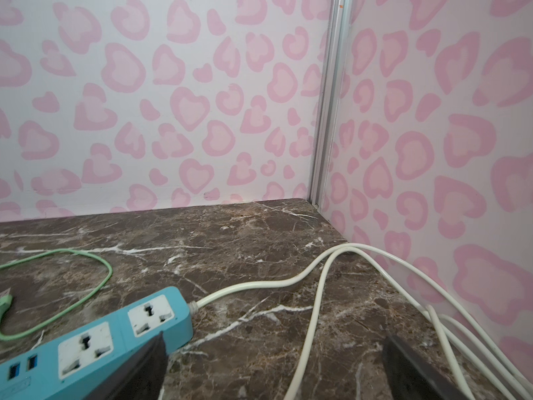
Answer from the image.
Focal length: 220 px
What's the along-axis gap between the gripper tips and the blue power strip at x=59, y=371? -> About 0.033 meters.
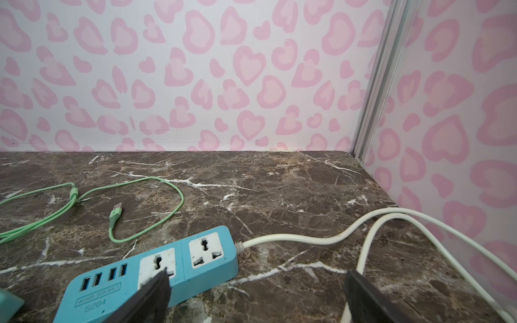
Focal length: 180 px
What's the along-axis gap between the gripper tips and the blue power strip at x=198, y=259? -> About 0.069 meters.
